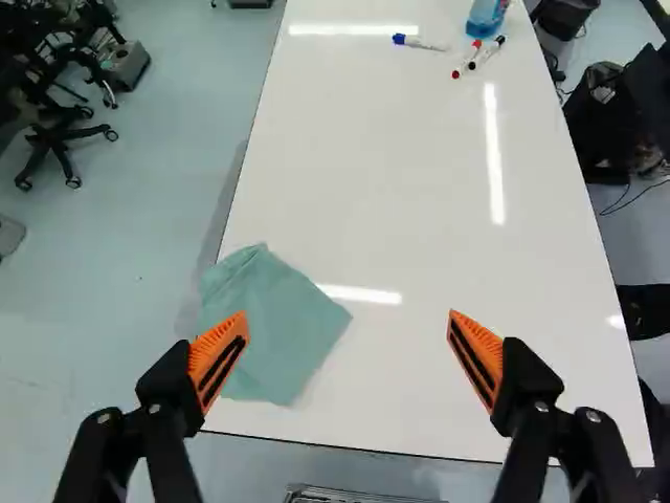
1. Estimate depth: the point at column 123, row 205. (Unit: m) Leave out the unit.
1.38
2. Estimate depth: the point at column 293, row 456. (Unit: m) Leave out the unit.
0.96
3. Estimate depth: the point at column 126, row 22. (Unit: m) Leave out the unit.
2.07
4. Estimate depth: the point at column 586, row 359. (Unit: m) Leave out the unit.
0.32
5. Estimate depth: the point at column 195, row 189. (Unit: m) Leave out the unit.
1.39
